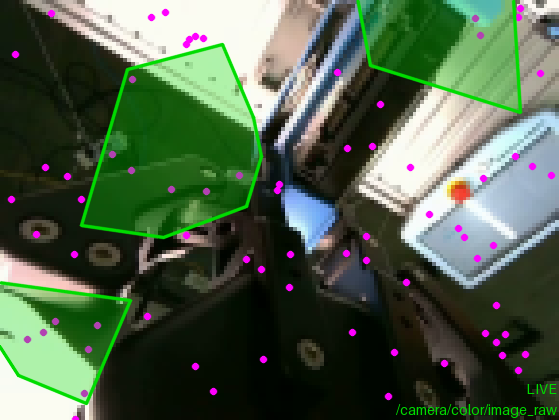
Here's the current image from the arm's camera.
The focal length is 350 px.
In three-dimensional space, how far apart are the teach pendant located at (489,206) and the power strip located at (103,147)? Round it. 139 centimetres.
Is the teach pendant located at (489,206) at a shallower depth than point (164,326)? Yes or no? No.
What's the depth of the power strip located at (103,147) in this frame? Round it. 142 centimetres.
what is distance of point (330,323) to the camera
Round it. 8 centimetres.
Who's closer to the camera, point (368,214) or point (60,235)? Point (60,235).
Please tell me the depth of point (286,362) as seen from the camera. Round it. 6 centimetres.
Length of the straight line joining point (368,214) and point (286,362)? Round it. 162 centimetres.
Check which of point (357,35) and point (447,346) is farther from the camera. Point (357,35).
